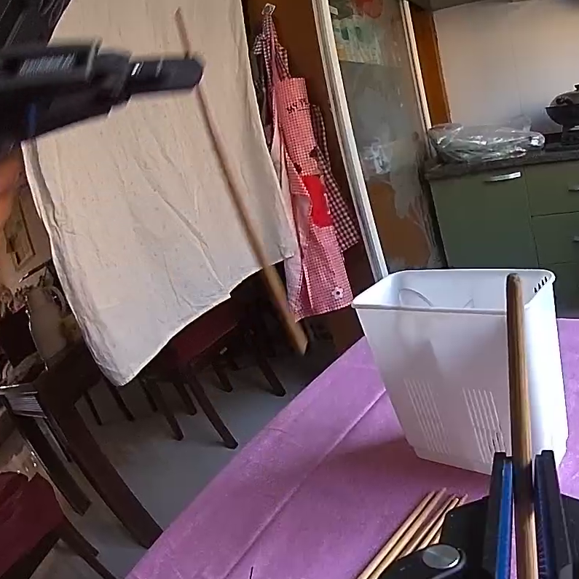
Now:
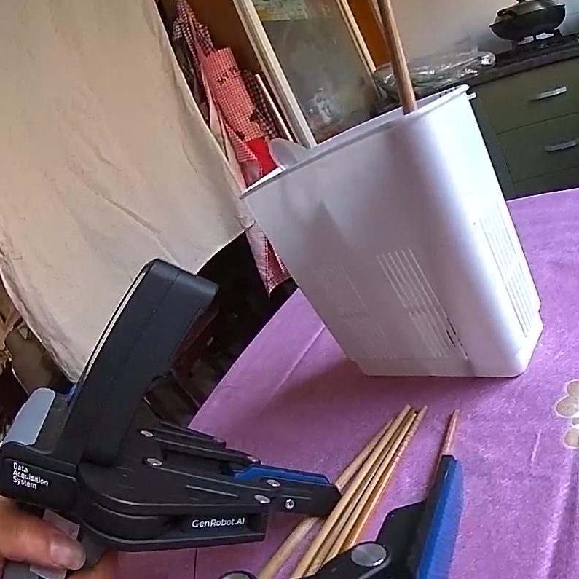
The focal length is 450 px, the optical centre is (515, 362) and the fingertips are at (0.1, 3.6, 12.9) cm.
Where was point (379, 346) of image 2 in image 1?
[438, 443]
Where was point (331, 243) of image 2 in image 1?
[427, 368]
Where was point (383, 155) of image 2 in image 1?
[491, 324]
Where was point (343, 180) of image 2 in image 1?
[453, 332]
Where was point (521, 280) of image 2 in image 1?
[560, 419]
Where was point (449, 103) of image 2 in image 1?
[542, 288]
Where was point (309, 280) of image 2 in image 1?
[396, 384]
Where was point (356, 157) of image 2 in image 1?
[471, 322]
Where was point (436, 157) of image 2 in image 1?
[528, 335]
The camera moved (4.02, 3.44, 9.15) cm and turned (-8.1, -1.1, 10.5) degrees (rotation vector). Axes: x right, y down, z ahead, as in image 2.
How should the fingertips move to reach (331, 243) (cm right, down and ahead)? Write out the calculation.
Same point in image 1: (427, 368)
Lens distortion: too large to triangulate
Depth by eye ≈ 22.3 cm
Right of the camera ≈ -10.0 cm
Down from the camera ≈ -6.4 cm
Offset = (right, down, depth) - fingertips = (-10.0, -6.4, 22.3) - (0.1, 3.6, 12.9) = (-10.1, -10.0, 9.4) cm
Between the fingers? no
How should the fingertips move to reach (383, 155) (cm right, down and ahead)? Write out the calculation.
Same point in image 1: (491, 324)
Lens distortion: too large to triangulate
Depth by eye ≈ 17.3 cm
Right of the camera ≈ -5.7 cm
Down from the camera ≈ -8.9 cm
Offset = (right, down, depth) - fingertips = (-5.7, -8.9, 17.3) - (0.1, 3.6, 12.9) = (-5.8, -12.5, 4.4) cm
Between the fingers? no
